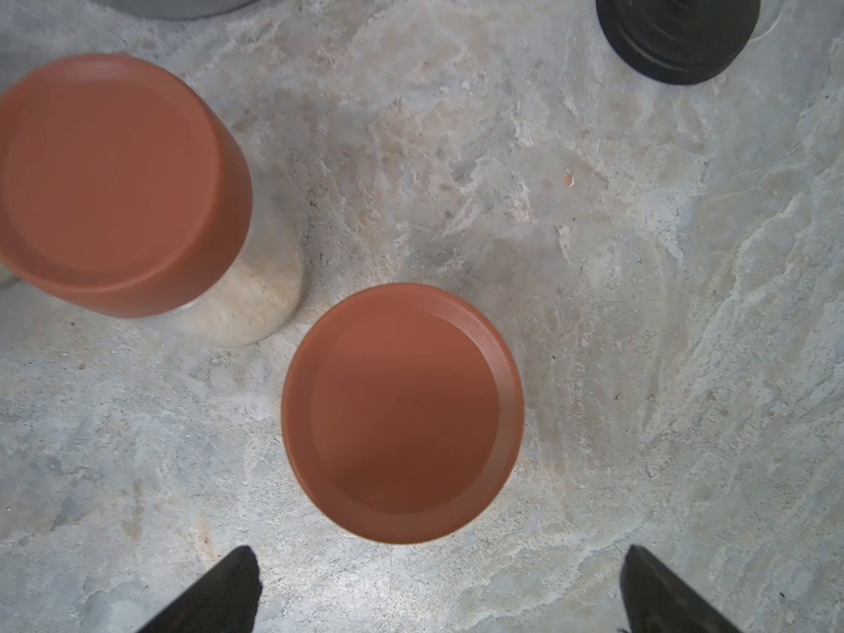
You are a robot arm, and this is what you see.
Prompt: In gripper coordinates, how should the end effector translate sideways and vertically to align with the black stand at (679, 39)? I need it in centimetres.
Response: right 16.8, up 15.3

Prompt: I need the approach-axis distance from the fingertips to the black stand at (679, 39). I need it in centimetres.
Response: 25.9

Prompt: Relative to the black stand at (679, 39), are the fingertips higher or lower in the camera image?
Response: lower

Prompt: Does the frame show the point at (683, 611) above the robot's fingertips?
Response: no

